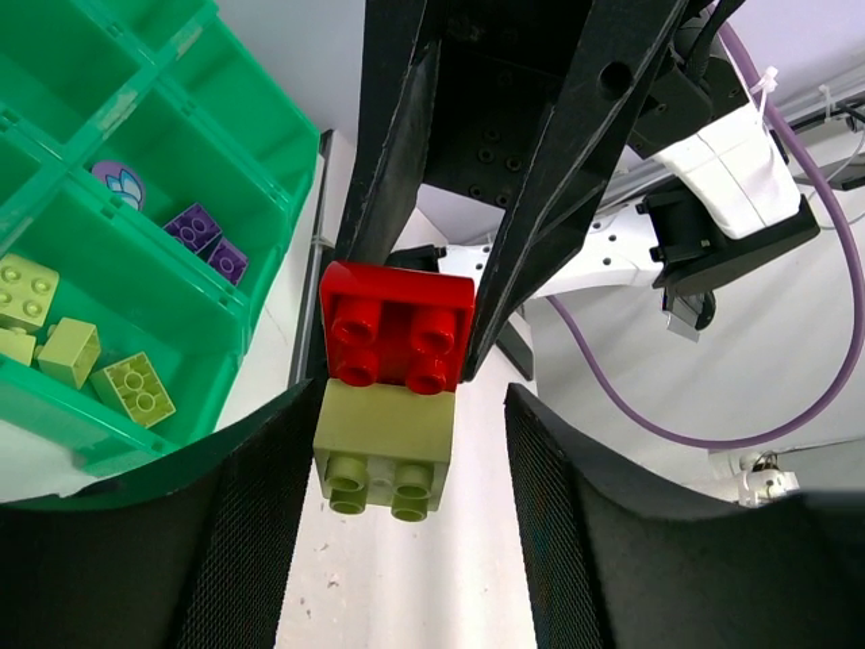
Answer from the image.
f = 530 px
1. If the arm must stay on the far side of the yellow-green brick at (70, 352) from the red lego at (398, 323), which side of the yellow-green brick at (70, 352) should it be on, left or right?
Left.
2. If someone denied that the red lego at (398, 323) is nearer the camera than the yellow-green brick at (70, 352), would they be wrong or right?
Wrong.
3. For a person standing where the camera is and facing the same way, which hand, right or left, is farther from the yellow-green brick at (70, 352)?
Right.
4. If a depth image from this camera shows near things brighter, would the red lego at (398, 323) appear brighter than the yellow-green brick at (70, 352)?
Yes.
